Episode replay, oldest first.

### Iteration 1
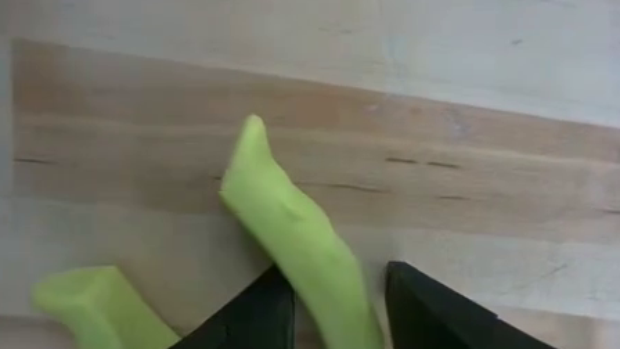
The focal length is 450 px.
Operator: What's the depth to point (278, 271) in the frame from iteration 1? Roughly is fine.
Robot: Roughly 0.10 metres.

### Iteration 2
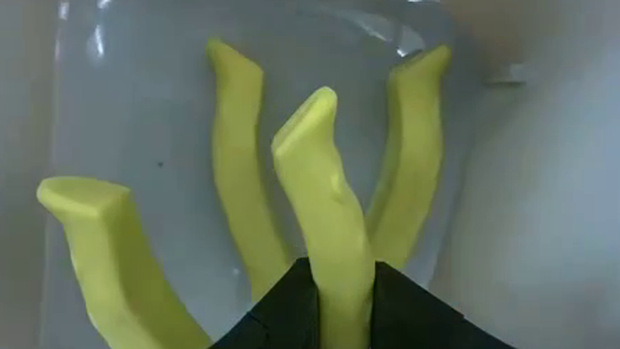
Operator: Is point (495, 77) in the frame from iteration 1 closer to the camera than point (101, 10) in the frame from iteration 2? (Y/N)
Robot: Y.

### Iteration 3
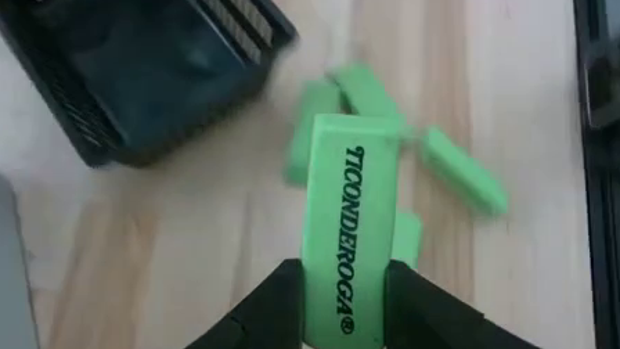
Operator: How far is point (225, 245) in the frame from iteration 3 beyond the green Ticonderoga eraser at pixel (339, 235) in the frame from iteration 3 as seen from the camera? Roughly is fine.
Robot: Roughly 0.13 metres.

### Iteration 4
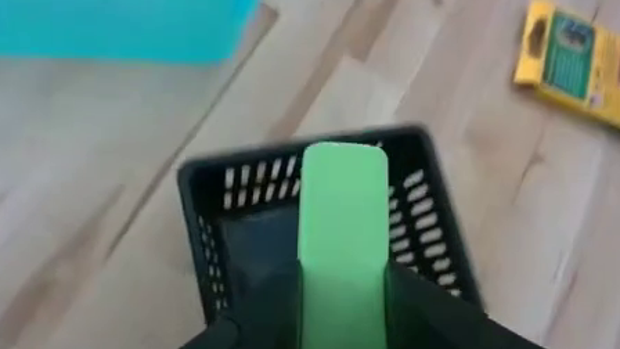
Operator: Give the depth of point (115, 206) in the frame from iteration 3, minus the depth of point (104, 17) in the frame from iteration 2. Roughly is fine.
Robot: 0.11 metres.
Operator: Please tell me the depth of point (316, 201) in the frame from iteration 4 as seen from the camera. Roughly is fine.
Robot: Roughly 0.11 metres.
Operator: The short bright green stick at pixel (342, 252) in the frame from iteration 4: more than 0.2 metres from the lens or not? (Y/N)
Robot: N.
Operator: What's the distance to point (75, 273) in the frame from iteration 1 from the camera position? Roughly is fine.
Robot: Roughly 0.11 metres.
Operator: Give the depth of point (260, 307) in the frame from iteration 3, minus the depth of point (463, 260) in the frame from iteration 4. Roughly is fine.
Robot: -0.11 metres.
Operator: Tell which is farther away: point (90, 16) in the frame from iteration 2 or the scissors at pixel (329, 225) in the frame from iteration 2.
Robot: Point (90, 16) in the frame from iteration 2.
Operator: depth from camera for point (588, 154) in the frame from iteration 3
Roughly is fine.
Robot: Roughly 0.26 metres.
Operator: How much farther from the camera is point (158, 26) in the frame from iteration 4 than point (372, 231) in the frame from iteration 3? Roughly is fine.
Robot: 0.11 metres.
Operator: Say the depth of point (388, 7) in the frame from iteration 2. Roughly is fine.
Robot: Roughly 0.13 metres.
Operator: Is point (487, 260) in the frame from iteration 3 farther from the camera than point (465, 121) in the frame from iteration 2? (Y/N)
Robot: Y.
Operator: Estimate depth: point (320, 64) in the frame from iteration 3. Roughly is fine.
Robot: Roughly 0.27 metres.
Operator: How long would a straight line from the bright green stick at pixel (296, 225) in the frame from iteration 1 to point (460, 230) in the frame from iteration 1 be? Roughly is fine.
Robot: Roughly 0.04 metres.
